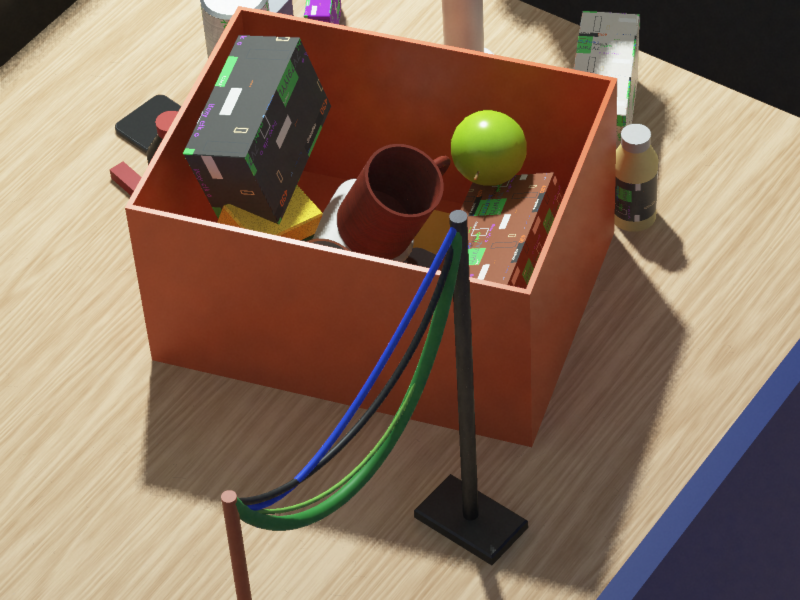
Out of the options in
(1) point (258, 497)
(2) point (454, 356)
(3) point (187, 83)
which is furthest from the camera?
(3) point (187, 83)

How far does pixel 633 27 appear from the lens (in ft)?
9.103

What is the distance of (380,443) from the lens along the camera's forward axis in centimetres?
222.3

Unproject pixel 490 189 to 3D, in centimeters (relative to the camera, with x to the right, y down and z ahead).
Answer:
(9.0, -10.9, 256.2)

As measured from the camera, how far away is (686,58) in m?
3.173

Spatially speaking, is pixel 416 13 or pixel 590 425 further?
pixel 416 13

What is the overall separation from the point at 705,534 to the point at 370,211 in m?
0.754

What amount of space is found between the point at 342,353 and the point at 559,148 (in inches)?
12.80

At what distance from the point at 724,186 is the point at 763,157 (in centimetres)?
6.1

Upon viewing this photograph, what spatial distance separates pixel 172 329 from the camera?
101.06 inches

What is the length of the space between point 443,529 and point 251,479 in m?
0.201

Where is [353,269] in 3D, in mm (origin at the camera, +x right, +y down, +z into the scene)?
(-43, -28, 2410)

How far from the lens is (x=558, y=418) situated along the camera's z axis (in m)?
2.540

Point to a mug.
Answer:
(391,200)

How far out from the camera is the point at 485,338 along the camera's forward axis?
2420 millimetres

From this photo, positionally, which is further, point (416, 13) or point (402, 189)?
point (416, 13)

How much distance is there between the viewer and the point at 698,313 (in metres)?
2.624

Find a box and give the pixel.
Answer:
(258,127)

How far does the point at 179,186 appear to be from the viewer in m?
2.570
